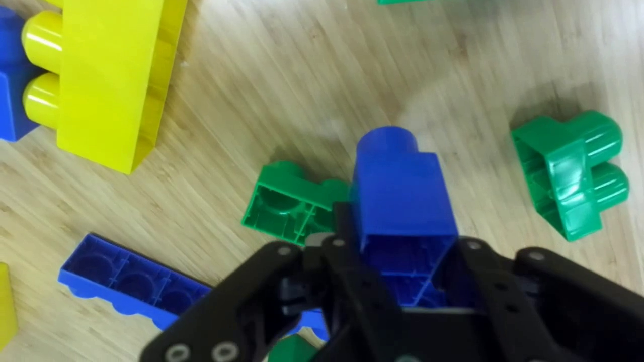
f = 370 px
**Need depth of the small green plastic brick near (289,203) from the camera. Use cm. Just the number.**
21.7

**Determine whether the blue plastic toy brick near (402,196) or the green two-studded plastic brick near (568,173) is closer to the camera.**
blue plastic toy brick

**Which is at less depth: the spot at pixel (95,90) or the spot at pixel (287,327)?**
spot at pixel (287,327)

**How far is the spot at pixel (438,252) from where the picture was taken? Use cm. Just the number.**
13.8

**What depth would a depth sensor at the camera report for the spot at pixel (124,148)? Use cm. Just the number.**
19.0

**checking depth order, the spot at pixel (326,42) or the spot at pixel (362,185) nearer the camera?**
spot at pixel (362,185)

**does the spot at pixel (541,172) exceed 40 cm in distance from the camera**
nope

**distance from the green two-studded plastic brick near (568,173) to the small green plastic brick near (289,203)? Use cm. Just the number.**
14.4

